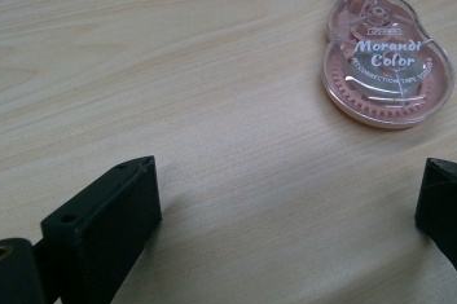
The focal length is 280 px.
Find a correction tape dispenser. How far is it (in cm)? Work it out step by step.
Pixel: (385, 66)
Endpoints: (324, 64), (449, 64)
Size in pixels = 449 - 324 = 125 px
Real size ≈ 5.3 cm
Depth = focal length · real size / size in pixels = 280 · 5.3 / 125 = 11.9 cm
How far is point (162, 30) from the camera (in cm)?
14.3
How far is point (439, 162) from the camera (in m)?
0.08
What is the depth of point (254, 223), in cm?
9.9
